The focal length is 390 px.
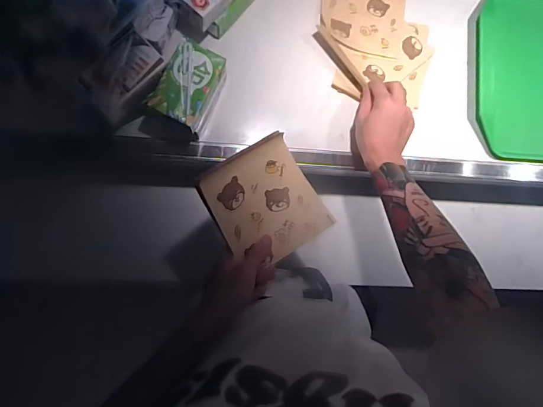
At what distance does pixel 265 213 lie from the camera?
1.609 feet

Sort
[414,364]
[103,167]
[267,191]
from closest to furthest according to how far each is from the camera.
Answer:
[267,191]
[103,167]
[414,364]

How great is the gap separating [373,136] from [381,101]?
5.0 centimetres

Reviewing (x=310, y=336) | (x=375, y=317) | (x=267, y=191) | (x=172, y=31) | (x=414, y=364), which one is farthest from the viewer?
(x=414, y=364)

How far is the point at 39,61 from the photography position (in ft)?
1.675

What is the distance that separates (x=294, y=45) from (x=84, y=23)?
1.015 ft

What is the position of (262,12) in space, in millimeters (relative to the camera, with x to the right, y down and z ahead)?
(-15, -310, 627)

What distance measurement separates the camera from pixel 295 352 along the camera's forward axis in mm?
410

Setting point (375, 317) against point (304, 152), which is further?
point (375, 317)

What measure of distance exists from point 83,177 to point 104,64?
8.15 inches

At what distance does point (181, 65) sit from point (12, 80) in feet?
0.736

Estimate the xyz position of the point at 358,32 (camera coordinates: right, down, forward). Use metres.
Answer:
(0.140, -0.277, 0.627)

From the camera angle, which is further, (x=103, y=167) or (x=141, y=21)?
(x=103, y=167)

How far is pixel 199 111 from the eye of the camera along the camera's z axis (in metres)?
0.520

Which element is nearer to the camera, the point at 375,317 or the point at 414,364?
the point at 375,317

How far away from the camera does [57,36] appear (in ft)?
1.630

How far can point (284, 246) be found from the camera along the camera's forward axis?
48.9 centimetres

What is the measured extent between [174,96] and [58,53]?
16.4 centimetres

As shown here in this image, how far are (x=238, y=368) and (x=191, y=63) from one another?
1.257ft

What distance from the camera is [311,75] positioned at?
632 millimetres

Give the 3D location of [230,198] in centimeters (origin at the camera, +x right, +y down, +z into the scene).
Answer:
(-4.9, -0.6, 46.0)

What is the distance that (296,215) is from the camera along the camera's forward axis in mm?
503

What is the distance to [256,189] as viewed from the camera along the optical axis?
486 mm
